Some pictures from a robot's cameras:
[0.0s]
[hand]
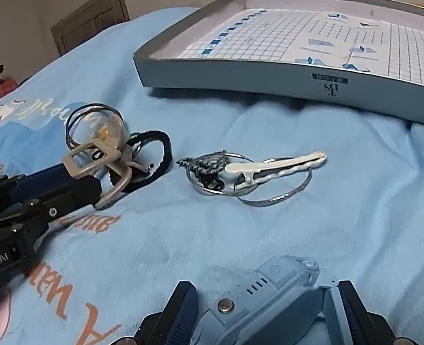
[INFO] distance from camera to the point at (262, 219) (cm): 13.6
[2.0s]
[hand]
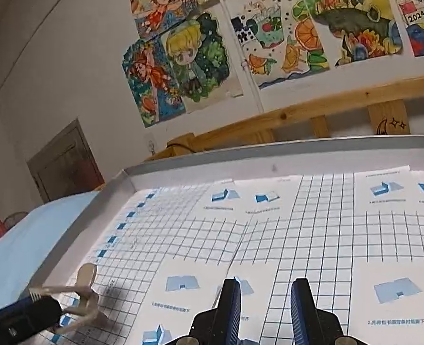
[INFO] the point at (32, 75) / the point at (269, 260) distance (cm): 203.0
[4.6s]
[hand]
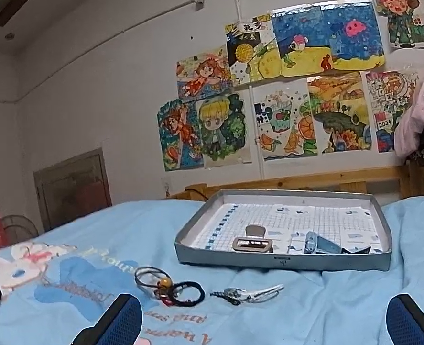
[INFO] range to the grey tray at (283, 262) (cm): 39.6
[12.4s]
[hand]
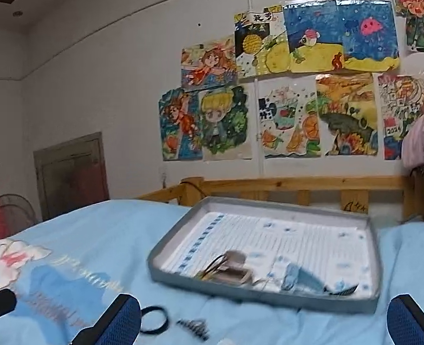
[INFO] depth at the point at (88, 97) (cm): 178.2
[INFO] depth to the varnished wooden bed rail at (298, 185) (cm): 120.9
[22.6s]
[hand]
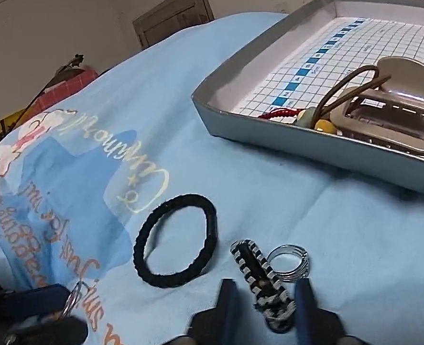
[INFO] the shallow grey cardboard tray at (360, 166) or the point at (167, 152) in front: shallow grey cardboard tray at (360, 166)
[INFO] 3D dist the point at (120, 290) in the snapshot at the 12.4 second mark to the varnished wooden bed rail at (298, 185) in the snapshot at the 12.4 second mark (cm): 96.0
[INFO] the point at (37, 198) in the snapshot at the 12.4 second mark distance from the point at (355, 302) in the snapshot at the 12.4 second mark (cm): 254.9
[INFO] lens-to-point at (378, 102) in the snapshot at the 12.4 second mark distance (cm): 105.9
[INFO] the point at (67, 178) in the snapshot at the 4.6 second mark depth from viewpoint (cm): 197.9
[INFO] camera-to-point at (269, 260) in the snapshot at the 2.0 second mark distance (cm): 18.5
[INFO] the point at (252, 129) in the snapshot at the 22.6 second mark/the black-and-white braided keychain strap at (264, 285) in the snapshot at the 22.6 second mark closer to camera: black-and-white braided keychain strap at (264, 285) in the snapshot at the 22.6 second mark
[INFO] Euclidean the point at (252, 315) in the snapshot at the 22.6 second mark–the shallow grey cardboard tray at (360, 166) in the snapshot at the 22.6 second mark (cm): 8.6
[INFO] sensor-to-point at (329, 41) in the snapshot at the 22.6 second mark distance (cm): 24.7
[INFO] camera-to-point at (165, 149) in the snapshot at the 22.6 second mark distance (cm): 22.4
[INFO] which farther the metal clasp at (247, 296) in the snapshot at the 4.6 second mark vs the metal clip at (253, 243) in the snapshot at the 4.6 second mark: metal clip
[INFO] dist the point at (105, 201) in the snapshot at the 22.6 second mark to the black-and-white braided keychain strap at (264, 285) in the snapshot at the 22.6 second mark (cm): 13.7
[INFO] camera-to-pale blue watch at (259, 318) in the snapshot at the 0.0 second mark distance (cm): 8.3
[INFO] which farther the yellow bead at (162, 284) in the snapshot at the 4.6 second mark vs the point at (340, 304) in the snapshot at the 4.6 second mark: yellow bead at (162, 284) in the snapshot at the 4.6 second mark
